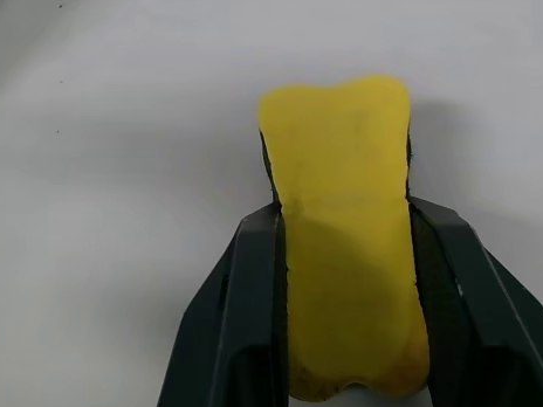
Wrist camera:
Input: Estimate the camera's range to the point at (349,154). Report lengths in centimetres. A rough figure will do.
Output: around 10 cm
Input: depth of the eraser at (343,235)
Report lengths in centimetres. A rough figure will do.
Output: around 9 cm
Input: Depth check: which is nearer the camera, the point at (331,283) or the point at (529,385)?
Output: the point at (529,385)
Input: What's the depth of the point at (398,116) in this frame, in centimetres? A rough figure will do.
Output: around 10 cm
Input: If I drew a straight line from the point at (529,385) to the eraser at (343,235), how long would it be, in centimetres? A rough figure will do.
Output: around 4 cm
